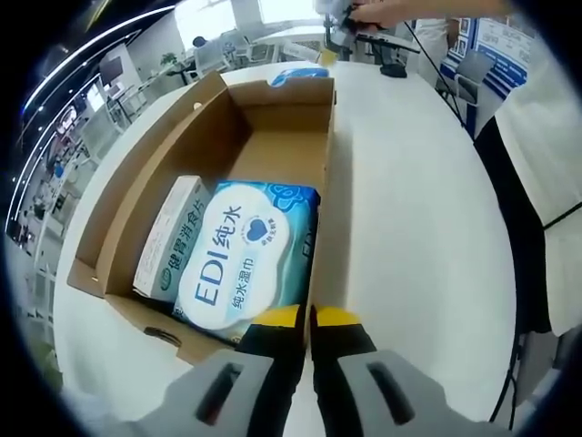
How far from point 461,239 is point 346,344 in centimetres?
20.2

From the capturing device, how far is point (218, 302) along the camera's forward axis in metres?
0.108

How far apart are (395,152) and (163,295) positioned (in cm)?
32.0

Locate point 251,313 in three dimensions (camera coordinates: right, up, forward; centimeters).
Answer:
(-3.1, -5.6, 10.5)

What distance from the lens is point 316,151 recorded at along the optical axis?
0.794 ft

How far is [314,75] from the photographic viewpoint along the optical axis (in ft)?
0.834

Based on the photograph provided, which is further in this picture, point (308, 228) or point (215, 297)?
point (308, 228)

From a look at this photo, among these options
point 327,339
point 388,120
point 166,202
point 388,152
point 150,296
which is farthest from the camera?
point 388,120

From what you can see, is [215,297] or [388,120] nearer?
[215,297]

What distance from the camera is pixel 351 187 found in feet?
0.713

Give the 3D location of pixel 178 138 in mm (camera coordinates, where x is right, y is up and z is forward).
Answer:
(-128, 86, 156)

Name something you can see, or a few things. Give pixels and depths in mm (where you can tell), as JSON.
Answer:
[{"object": "open cardboard shoe box", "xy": [136, 182]}, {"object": "white table", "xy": [409, 227], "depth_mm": 186}, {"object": "white-and-green carton", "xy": [169, 241], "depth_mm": 130}]

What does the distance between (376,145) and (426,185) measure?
3.66 inches

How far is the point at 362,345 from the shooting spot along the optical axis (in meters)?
0.066

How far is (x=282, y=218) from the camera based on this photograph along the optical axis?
13.3cm

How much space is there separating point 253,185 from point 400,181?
0.578ft

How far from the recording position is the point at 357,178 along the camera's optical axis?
0.729 feet

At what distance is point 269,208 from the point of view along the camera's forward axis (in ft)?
0.451
